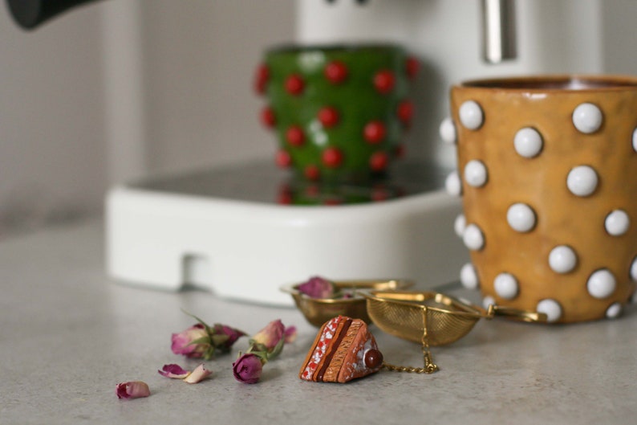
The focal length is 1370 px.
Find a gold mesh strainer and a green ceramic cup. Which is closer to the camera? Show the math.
Gold mesh strainer: pixel (431, 318), depth ≈ 55.3 cm
Green ceramic cup: pixel (337, 107), depth ≈ 72.6 cm
Comparison: 55.3 < 72.6
Closer to the camera: gold mesh strainer
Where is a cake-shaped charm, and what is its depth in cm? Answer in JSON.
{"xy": [342, 353], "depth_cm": 53.6}
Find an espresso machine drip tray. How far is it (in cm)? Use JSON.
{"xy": [280, 229], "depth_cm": 63.6}
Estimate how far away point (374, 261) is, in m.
0.634
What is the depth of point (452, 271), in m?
0.675
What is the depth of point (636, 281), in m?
0.602
